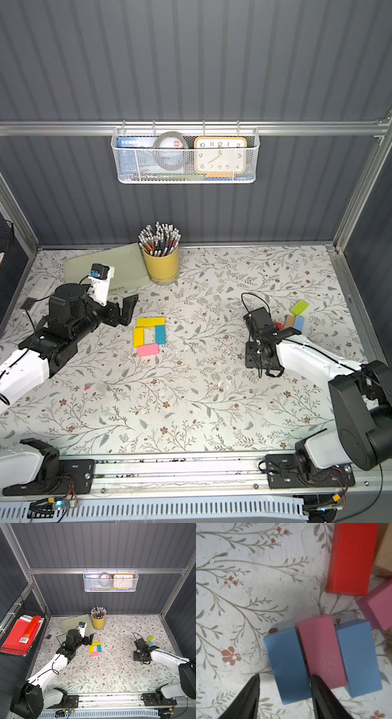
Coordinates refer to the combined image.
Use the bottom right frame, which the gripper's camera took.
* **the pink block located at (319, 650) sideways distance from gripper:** Right 2.7 centimetres
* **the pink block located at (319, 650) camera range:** 9.4 centimetres
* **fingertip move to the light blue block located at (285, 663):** Left 0.2 centimetres / up 1.2 centimetres / forward 0.7 centimetres
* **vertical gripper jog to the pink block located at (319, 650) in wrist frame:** Up 2.4 centimetres
